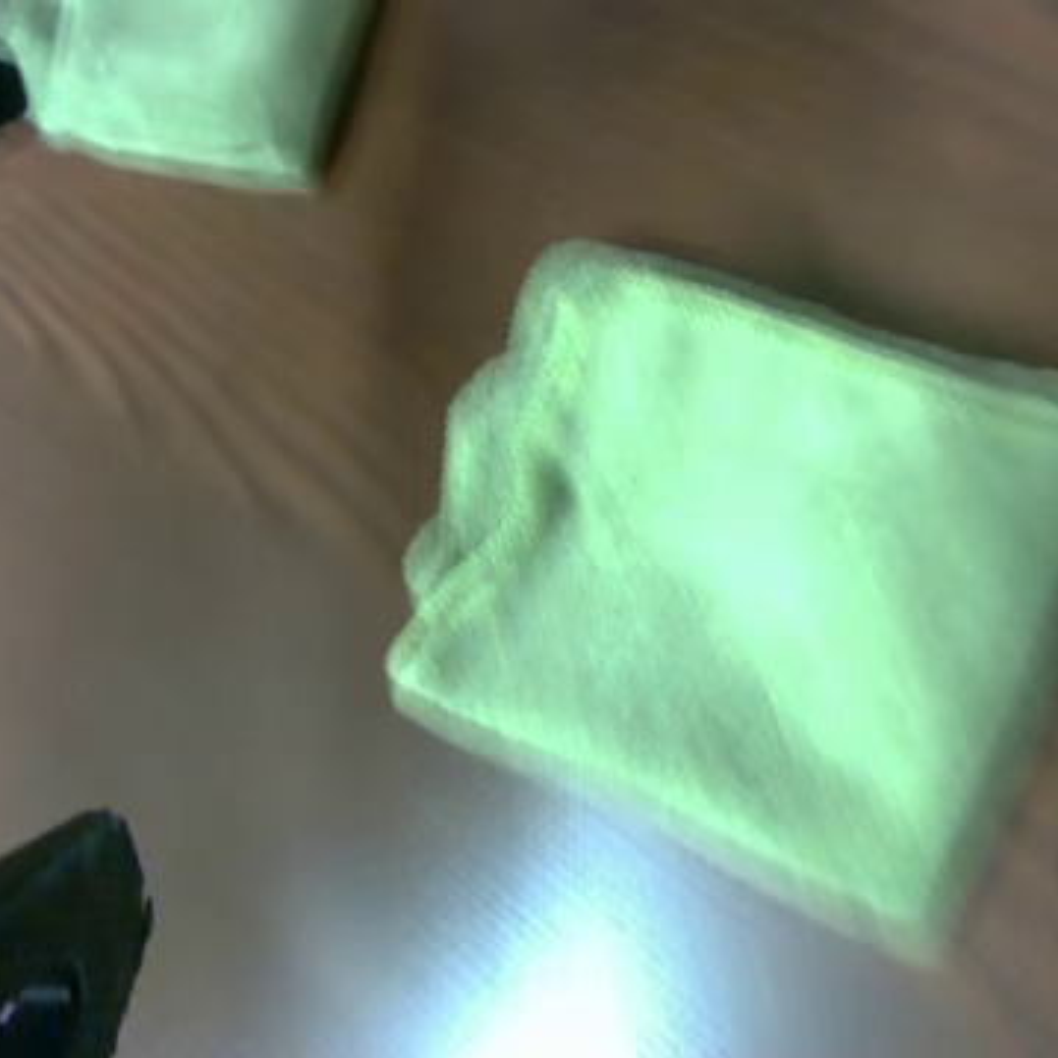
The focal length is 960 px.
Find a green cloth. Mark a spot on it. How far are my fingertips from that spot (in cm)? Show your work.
Where the fingertips would meet: at (578, 877), depth ≈ 9.5 cm
Green cloth: at (755, 555), depth ≈ 22.1 cm
Forward = object depth − fingertip depth = 22.1 − 9.5 = 12.6 cm
Right of the fingertips ≈ 4.1 cm
Down from the fingertips ≈ -2.8 cm
Straight-line distance = √(forward² + right² + down²) = √(12.6² + 4.1² + (-2.8)²) = 13.5 cm
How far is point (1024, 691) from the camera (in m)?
0.198
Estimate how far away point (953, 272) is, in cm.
24.1
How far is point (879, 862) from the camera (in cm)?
20.2
